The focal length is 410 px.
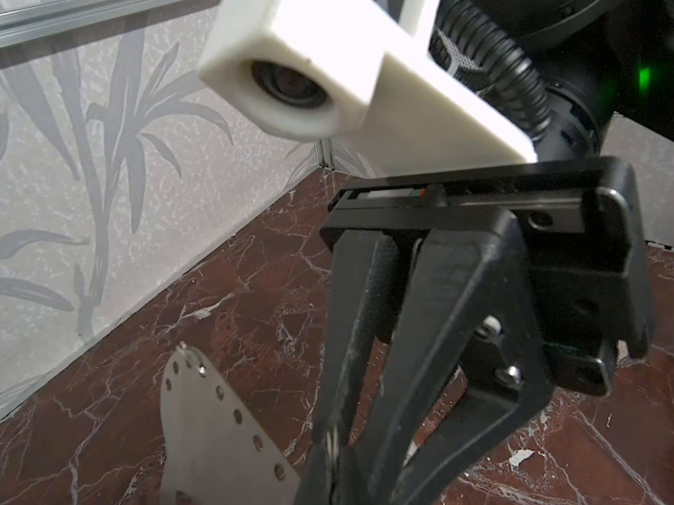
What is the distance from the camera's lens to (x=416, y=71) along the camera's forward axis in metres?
0.090

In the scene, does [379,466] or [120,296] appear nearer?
[379,466]

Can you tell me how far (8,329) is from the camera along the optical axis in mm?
543

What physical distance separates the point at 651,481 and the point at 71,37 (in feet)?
2.602

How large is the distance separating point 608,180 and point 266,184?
81.0 cm

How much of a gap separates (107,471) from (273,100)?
50.5cm

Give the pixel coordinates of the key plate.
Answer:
(220, 442)

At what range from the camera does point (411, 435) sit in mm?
105

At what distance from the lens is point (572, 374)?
5.01 inches

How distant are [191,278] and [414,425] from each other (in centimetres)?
64.1

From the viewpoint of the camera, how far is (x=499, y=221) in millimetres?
107

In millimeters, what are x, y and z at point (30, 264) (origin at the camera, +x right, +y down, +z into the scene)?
(-411, 14, 546)

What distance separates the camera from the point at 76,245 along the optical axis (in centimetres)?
58.9

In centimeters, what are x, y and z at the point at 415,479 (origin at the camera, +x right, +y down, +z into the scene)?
(2.1, 5.7, 11.3)

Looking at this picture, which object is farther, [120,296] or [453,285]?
[120,296]

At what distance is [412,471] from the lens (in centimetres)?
11.5

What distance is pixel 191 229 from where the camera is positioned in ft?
2.439
